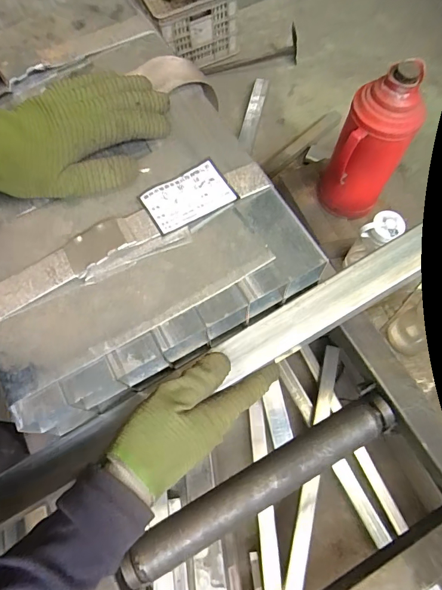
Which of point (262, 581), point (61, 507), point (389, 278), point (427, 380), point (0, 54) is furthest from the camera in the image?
point (262, 581)

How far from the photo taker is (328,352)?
116.0 centimetres

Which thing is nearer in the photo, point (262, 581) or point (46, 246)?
point (46, 246)

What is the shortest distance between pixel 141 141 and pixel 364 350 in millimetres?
439

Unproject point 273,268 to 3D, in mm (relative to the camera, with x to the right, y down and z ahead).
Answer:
(45, -22, 337)

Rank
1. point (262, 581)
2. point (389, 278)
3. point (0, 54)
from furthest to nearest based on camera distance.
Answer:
1. point (262, 581)
2. point (0, 54)
3. point (389, 278)

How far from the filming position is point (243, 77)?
1647 millimetres

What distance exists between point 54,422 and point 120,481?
84 mm

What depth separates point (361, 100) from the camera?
2.686ft

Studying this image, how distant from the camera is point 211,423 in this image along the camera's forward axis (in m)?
0.339

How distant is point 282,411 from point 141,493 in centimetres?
90.4

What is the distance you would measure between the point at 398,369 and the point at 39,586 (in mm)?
504

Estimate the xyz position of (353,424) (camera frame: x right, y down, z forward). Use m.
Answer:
(0.187, 0.182, 0.554)

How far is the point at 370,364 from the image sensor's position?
0.592 m

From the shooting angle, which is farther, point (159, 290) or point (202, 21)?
point (202, 21)

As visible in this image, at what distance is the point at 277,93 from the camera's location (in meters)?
1.620

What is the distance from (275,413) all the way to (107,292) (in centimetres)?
92.2

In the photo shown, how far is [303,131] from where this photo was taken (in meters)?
1.558

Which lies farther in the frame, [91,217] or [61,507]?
[91,217]

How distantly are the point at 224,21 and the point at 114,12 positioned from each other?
1378 millimetres

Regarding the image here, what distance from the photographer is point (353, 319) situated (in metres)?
0.615

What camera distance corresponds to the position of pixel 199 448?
329mm

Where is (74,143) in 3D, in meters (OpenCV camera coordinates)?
(-0.127, -0.131, 0.341)
